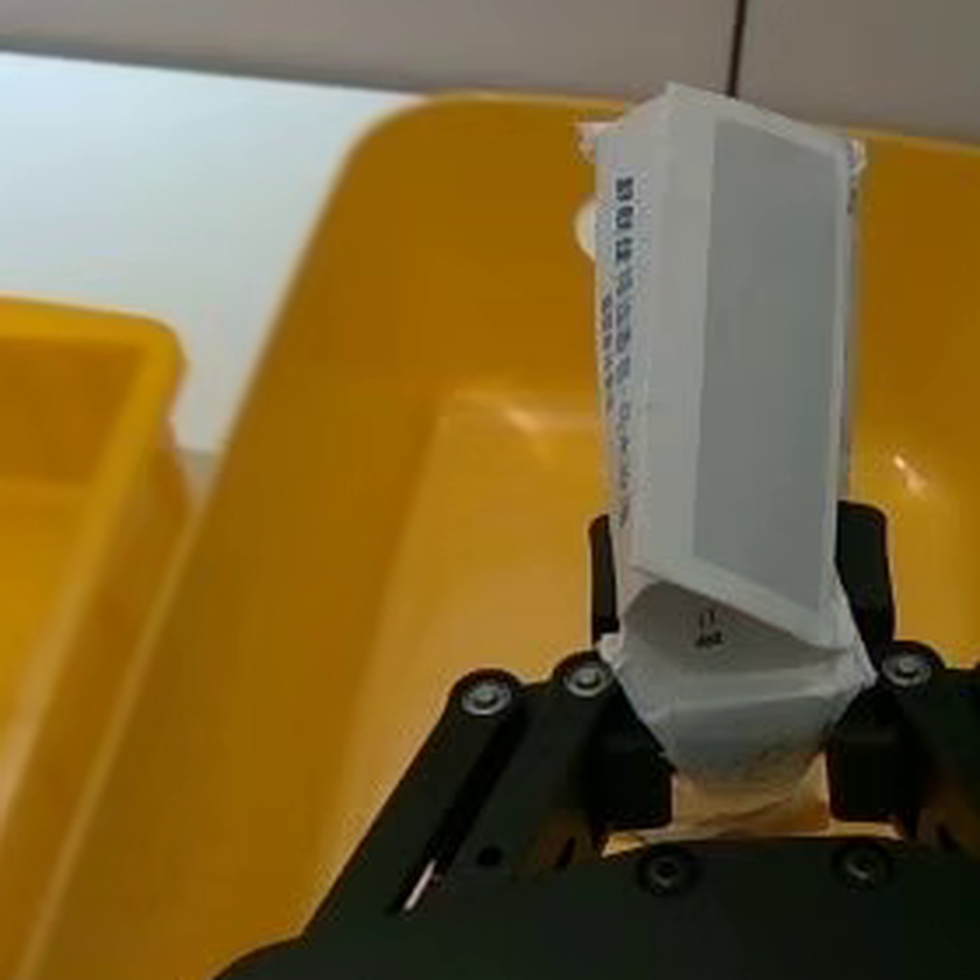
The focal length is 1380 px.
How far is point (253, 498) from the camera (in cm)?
31.3
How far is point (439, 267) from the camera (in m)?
0.41
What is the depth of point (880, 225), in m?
0.39
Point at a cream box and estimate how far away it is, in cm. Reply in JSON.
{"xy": [729, 369], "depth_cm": 14.6}
